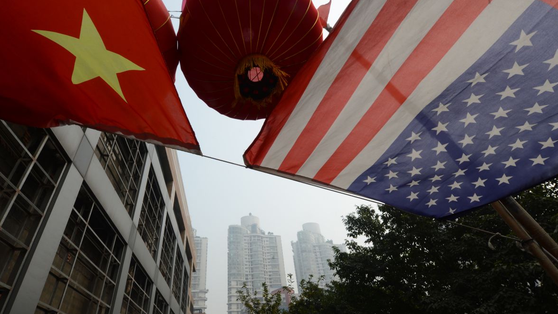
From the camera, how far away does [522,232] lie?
253cm

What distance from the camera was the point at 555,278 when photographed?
2451mm

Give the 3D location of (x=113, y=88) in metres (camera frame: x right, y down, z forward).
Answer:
(-1.34, -0.56, 2.34)

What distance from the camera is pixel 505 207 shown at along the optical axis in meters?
2.71

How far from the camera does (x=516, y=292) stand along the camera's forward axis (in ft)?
24.4

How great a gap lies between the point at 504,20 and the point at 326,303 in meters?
17.5

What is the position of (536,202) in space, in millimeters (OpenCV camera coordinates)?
(7087, 1252, 8076)

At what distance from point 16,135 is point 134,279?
25.2 ft

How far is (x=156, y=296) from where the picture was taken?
12.7 metres

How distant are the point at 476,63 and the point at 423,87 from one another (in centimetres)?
38

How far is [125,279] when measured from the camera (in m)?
8.08

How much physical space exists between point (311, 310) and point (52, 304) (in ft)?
51.1

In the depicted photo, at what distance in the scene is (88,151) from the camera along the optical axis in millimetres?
6021

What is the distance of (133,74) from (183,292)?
23150mm

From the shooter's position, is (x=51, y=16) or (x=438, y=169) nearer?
(x=51, y=16)

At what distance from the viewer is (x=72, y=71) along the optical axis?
2.17m

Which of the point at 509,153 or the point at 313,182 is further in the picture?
the point at 313,182

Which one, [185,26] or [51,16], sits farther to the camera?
[185,26]

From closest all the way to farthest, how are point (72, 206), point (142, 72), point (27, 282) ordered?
point (142, 72)
point (27, 282)
point (72, 206)

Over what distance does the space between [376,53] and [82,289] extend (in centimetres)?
725

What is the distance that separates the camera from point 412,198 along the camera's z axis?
2.78 m

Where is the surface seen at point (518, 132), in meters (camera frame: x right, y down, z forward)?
(1.82, -0.18, 2.25)

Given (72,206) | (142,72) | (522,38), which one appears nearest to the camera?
(522,38)
